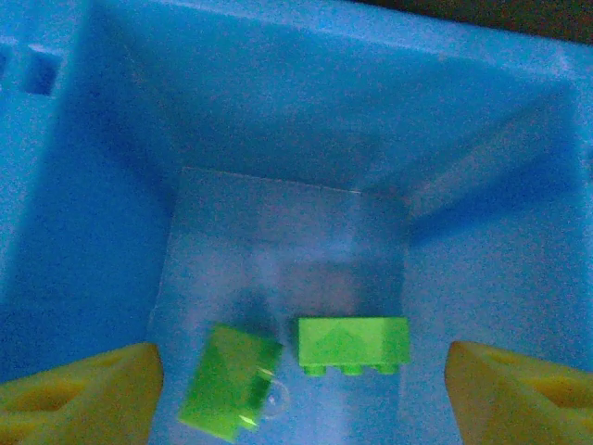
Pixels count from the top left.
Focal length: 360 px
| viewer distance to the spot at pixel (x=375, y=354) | 153 mm |
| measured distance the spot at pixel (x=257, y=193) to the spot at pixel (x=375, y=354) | 99 mm |
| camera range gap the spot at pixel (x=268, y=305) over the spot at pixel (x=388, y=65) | 81 mm |
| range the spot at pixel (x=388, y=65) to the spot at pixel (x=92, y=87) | 80 mm |
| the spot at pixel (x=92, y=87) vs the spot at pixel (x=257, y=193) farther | the spot at pixel (x=257, y=193) |
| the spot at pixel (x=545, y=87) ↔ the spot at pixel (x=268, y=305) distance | 141 mm |
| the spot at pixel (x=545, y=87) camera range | 103 mm |
